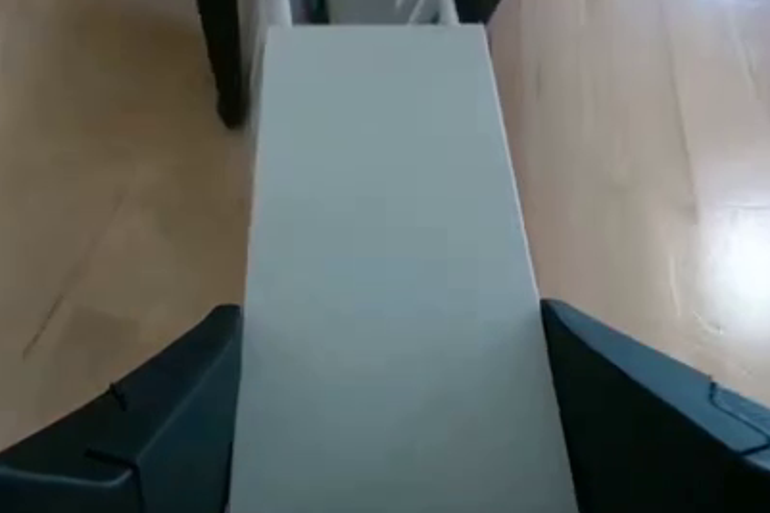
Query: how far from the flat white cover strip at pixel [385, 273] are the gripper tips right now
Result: 0.015 m
